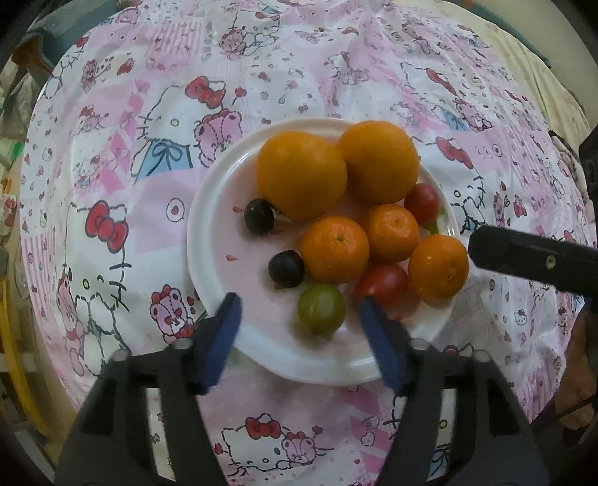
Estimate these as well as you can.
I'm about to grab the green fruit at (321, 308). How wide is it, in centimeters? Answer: The true width of the green fruit at (321, 308) is 2.9 cm.
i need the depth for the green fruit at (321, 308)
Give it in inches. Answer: From where the picture was taken, the green fruit at (321, 308) is about 5.0 in away.
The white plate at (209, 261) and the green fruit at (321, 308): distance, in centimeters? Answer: The estimated distance from the green fruit at (321, 308) to the white plate at (209, 261) is 7.2 cm.
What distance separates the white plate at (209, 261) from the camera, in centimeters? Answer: The white plate at (209, 261) lies at roughly 13.2 cm from the camera.
